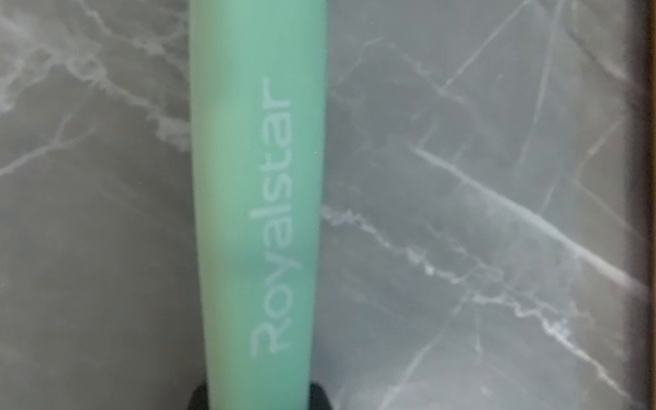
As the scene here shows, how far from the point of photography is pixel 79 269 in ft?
0.286

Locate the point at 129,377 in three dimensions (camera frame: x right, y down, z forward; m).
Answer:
(-0.035, 0.027, 0.096)

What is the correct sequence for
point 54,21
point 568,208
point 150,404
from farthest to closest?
point 568,208 → point 150,404 → point 54,21

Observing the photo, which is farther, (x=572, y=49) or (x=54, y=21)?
(x=572, y=49)

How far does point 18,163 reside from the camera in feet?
0.259

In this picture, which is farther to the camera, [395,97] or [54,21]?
[395,97]

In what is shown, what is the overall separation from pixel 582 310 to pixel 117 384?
9.8 cm

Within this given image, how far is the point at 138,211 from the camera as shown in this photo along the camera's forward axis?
0.289 feet

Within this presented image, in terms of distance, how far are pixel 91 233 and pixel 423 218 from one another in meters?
0.061

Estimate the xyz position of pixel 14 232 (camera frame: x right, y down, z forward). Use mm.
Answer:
(-50, 4, 82)

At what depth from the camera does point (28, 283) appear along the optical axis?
8.5 centimetres

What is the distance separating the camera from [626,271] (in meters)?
0.133

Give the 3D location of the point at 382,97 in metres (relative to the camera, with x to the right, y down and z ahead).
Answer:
(0.009, -0.019, 0.099)

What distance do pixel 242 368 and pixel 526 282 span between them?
2.75 inches

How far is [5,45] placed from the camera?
73mm

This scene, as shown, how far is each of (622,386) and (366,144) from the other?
0.284 ft

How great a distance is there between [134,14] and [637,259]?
0.118 metres

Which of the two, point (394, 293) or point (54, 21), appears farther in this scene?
point (394, 293)

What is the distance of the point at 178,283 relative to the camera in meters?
0.094

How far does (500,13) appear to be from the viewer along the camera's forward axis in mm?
104

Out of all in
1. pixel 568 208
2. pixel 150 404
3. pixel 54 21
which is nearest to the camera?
pixel 54 21

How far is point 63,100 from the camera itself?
79 mm

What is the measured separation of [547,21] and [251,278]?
0.251 ft
